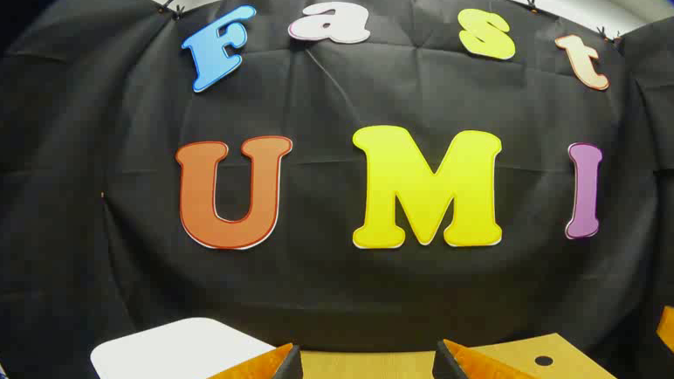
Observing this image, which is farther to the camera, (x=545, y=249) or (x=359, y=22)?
(x=359, y=22)

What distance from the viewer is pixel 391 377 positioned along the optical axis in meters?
0.469

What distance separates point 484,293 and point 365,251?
0.308 m

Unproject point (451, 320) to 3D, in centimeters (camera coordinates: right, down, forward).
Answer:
(26.6, 34.3, 54.6)

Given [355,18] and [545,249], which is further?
[355,18]

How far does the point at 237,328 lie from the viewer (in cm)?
58.2

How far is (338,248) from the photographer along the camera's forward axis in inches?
22.68

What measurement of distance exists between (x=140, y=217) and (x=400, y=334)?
758 mm

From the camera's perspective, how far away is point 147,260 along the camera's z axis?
0.608m

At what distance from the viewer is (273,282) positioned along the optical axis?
1.891 feet

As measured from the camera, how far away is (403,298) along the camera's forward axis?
0.550m

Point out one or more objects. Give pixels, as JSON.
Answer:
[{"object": "white bin", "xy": [178, 352]}]

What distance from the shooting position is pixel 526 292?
53.0cm

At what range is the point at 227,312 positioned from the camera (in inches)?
22.87

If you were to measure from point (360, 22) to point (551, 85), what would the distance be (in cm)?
61.4

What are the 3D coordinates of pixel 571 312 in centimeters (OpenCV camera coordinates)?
(62.8, 35.1, 48.1)

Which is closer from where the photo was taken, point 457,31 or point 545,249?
point 545,249

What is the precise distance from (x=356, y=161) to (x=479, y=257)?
366 millimetres
